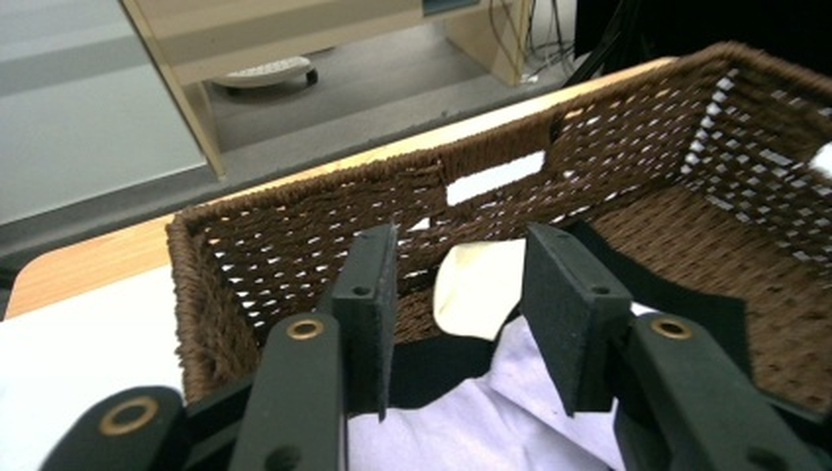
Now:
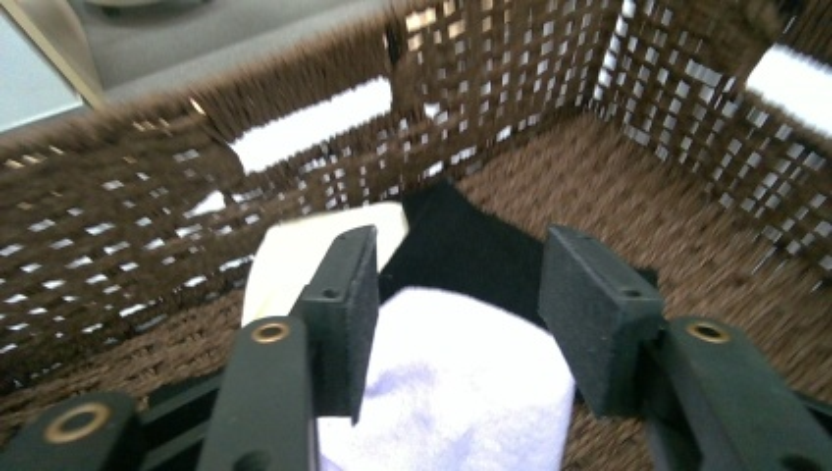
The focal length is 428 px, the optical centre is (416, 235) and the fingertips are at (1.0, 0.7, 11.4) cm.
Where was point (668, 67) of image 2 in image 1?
[747, 153]
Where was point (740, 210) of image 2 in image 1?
[814, 263]
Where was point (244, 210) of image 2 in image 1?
[441, 231]
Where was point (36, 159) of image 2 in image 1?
[354, 184]
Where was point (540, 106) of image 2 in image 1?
[640, 178]
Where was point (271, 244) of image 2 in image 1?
[453, 258]
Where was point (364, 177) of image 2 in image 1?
[514, 218]
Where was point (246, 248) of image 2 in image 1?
[431, 260]
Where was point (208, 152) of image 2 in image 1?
[435, 189]
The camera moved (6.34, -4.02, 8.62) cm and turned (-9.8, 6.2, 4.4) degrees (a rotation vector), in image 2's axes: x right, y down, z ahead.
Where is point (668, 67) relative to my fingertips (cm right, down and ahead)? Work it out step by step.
In image 1: (747, 153)
Lens distortion: small, but the shift is too small to rely on once the turn is undone
Estimated depth ≈ 23.4 cm
Right of the camera ≈ 13.9 cm
Down from the camera ≈ -9.3 cm
From the fingertips = (right, down, depth) - fingertips = (13.9, -9.3, 23.4) - (1.0, 0.7, 11.4) = (12.9, -10.0, 12.0) cm
Is that point where the fingertips would close? no
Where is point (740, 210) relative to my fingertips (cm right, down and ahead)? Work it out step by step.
In image 1: (814, 263)
Lens distortion: small
Without the rotation = (814, 263) rotated by (9.8, -6.2, -4.4) degrees = (736, 164)
Shift in y = 164 - 210 = -46 px
Pixels from centre = 164 - 235 = -71 px
Depth = (focal length · move down - pixels from centre · move ahead) / shift = (428 · (-4.02) - (-71) · 8.62) / (-46) = (-1720.56 - (-612.02)) / (-46) = -1108.54 / (-46) = 24.1 cm
Right of the camera ≈ 18.5 cm
Down from the camera ≈ -1.4 cm
From the fingertips = (right, down, depth) - fingertips = (18.5, -1.4, 24.1) - (1.0, 0.7, 11.4) = (17.5, -2.1, 12.7) cm
Is that point where the fingertips would close? no
